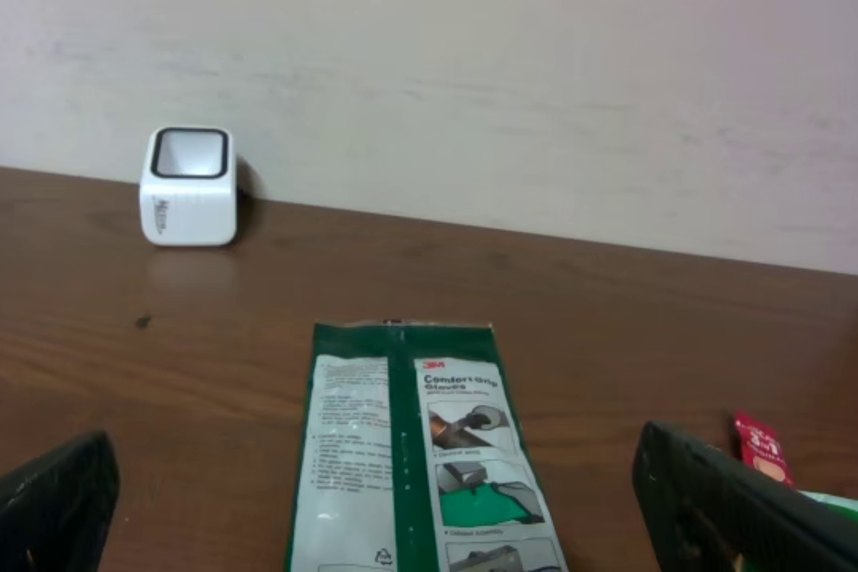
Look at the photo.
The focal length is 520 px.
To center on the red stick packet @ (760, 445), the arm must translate right.
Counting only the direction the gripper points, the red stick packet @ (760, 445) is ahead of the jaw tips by 7.4 in.
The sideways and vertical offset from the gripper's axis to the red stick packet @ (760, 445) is 10.1 in right and 6.4 in down.
